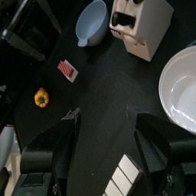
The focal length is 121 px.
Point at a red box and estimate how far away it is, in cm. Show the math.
Location: (67, 70)
Edges: (59, 62), (75, 77)
Size in the image = sqrt((75 - 59)**2 + (77 - 62)**2) = 22 px
True size ~ 7.9 cm
Depth = focal length * true size / size in the image = 121 * 7.9 / 22 = 43.5 cm
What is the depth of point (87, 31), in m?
0.45
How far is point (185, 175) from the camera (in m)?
0.07
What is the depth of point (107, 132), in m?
0.30
